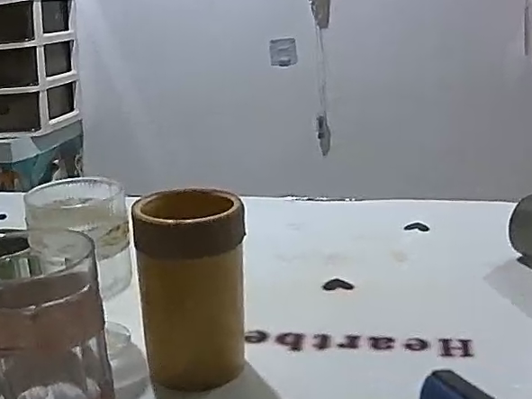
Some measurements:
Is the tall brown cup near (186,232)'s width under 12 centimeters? yes
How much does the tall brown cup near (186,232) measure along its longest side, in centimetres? 13.4 centimeters
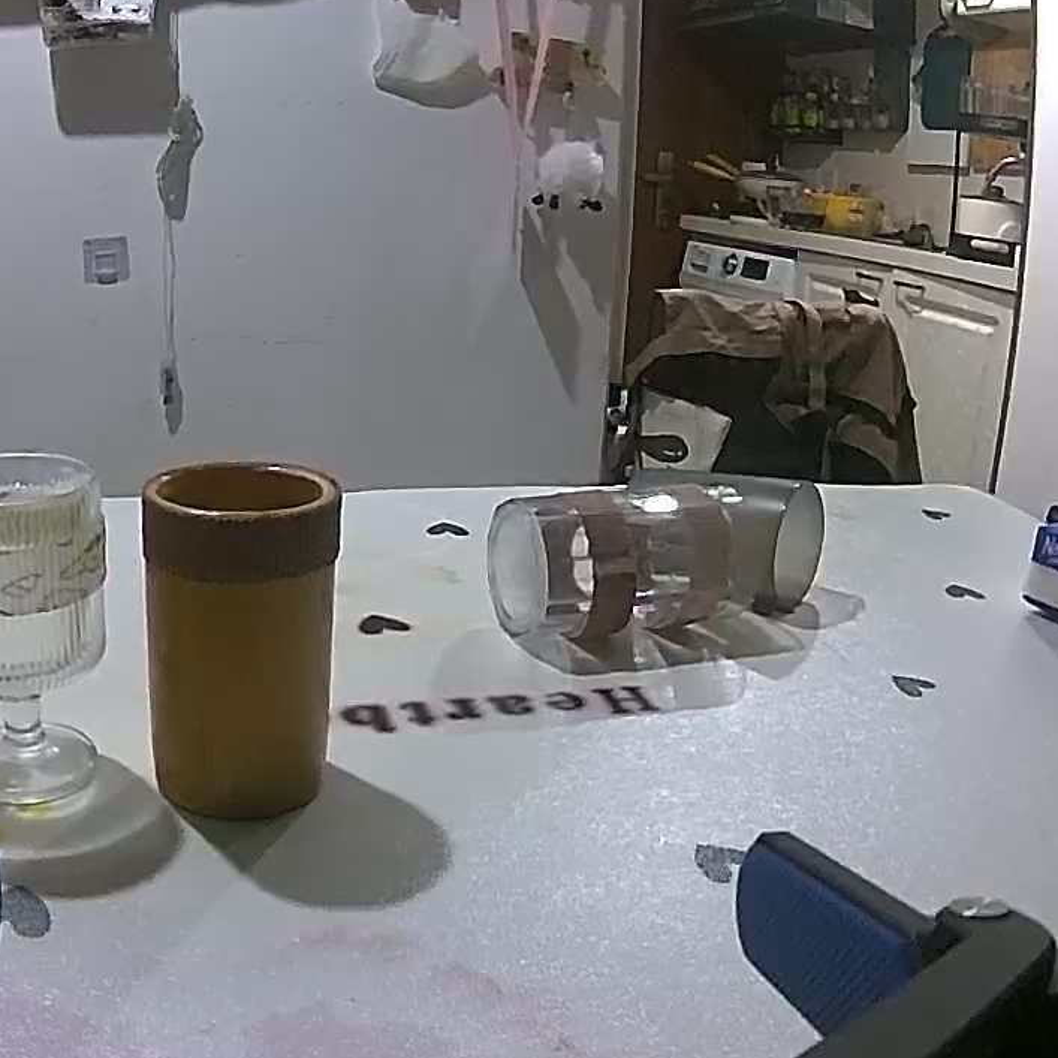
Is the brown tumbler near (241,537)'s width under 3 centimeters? no
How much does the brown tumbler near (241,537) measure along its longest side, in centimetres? 13.3 centimeters
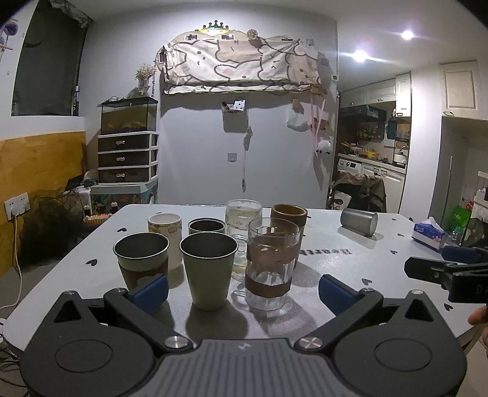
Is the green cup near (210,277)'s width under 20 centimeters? yes
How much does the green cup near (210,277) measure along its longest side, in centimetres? 11.9 centimeters
